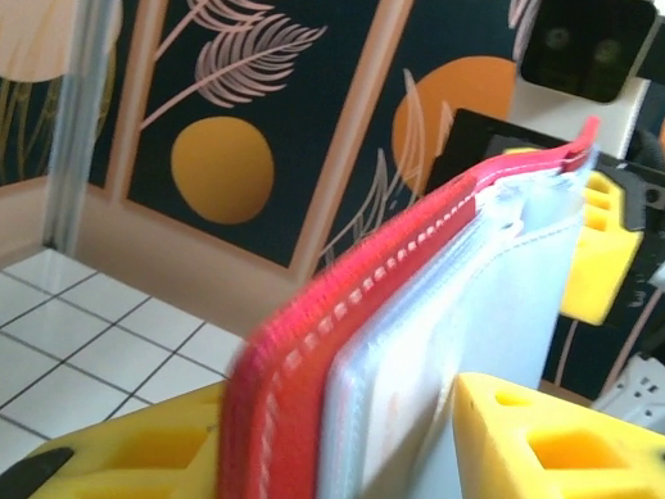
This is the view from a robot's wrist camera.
How far is the card holder at (x=272, y=404) from the end effector fingertips? Roughly is fine. Don't use digits.
four centimetres
Please find the distance between the wallet at (x=275, y=485) and the gripper's fingertips. Roughly is fine. Don't use digits.
four centimetres
